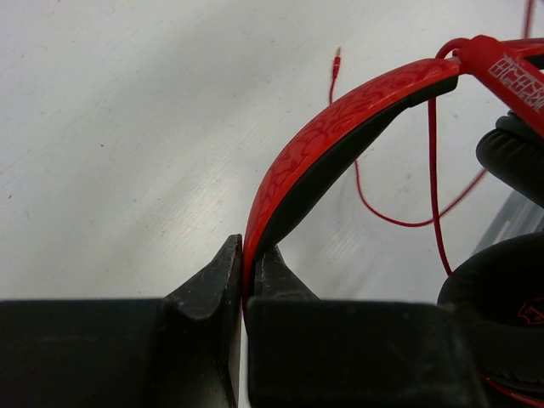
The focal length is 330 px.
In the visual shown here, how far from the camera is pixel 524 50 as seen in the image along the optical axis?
0.089 metres

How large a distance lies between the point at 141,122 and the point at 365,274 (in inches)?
10.37

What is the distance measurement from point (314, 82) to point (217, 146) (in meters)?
0.129

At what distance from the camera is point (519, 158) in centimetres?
11.4

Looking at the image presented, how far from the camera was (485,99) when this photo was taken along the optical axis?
1.296 ft

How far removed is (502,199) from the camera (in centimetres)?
37.6

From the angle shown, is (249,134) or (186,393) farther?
(249,134)

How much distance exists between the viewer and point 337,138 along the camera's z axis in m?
0.097

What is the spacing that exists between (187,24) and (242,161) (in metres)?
0.156

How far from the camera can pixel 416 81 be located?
94mm

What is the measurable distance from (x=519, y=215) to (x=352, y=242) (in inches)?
8.25

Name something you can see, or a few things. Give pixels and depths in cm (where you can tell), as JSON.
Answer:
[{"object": "red headband", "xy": [340, 127], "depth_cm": 9.7}, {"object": "cable plug", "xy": [337, 53]}]

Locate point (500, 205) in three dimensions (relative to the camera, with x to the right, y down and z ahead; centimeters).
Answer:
(26.6, -0.2, 37.4)

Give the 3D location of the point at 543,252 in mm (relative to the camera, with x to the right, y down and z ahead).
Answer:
(131, 21, 155)

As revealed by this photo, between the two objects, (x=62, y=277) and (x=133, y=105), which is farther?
(x=133, y=105)

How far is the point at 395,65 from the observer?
1.246 feet

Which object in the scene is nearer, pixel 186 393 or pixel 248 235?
pixel 186 393

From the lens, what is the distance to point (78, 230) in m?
0.290
